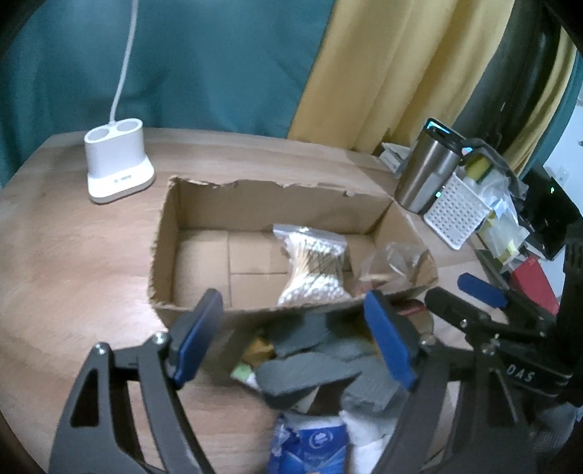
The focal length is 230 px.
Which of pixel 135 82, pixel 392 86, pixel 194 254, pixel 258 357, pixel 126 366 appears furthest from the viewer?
pixel 392 86

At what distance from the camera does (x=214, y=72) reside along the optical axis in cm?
31.3

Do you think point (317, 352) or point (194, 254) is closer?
point (317, 352)

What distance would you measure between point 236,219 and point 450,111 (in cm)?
60.5

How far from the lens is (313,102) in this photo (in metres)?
0.403

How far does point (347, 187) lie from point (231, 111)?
0.272 metres

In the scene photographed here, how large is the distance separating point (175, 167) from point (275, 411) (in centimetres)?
33.9

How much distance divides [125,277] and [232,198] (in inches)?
5.35

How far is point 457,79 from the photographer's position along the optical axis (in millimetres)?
344

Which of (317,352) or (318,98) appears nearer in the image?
(317,352)

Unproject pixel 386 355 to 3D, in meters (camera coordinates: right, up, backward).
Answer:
(0.040, -0.050, -0.080)

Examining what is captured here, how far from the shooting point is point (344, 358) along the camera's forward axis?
140 mm

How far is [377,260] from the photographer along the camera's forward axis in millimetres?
206

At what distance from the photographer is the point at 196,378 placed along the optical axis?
0.469 feet

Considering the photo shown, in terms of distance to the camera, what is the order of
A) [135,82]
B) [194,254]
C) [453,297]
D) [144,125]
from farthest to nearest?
[144,125] → [135,82] → [194,254] → [453,297]

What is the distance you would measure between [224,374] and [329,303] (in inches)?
4.04

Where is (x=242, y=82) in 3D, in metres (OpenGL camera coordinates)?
(-0.092, 0.286, -0.345)

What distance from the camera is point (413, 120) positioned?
1.599 ft

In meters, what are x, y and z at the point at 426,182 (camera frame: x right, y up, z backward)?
(0.245, 0.098, -0.351)

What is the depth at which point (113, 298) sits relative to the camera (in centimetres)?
15.8

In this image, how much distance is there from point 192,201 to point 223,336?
0.129 m

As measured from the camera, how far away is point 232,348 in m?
0.169

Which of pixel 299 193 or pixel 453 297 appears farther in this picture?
pixel 299 193
